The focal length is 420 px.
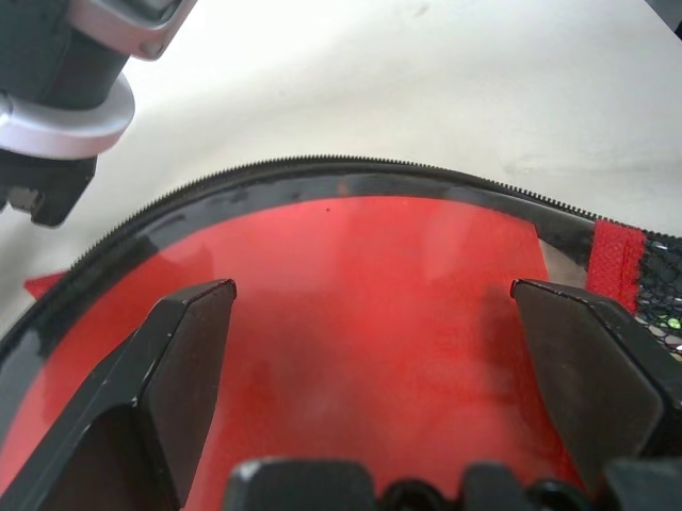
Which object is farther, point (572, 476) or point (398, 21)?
point (398, 21)

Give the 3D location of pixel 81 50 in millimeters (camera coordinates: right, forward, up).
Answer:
(-62, 99, 49)

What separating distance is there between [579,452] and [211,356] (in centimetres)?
7.0

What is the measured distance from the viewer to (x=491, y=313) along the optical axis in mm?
106

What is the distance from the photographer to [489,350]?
0.332 ft

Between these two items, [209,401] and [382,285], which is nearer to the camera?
[209,401]

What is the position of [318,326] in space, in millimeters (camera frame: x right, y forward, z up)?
(-6, 109, -18)

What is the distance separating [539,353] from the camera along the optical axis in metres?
0.087

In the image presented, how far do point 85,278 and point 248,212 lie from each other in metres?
0.056

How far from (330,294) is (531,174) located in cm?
9.4

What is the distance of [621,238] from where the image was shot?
11.2 centimetres

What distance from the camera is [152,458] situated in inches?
2.43

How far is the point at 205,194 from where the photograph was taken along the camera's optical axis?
0.465 feet

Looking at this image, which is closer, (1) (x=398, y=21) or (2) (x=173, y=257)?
(2) (x=173, y=257)

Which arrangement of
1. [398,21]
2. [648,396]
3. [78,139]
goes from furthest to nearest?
[398,21] → [78,139] → [648,396]

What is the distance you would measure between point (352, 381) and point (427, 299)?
0.029 meters

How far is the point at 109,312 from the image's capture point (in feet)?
0.415

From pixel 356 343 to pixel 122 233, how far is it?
89 millimetres

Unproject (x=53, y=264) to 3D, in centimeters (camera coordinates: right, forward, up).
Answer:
(-11.8, 17.1, -0.3)

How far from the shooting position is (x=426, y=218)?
12.6 cm

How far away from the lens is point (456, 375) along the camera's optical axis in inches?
3.87

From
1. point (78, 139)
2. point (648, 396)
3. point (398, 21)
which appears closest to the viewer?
point (648, 396)
